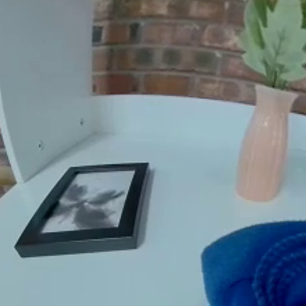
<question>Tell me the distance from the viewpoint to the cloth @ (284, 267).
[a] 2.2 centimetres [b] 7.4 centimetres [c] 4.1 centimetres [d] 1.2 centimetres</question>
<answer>[b]</answer>
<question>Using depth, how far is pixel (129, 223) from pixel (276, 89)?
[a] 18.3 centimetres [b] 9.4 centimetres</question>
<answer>[a]</answer>
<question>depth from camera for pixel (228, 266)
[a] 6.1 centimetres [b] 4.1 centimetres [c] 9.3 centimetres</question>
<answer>[c]</answer>
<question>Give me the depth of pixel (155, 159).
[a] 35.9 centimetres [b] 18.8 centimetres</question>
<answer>[a]</answer>
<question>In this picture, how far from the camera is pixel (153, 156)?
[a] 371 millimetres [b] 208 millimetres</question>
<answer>[a]</answer>
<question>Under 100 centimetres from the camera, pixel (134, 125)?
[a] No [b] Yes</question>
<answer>[b]</answer>
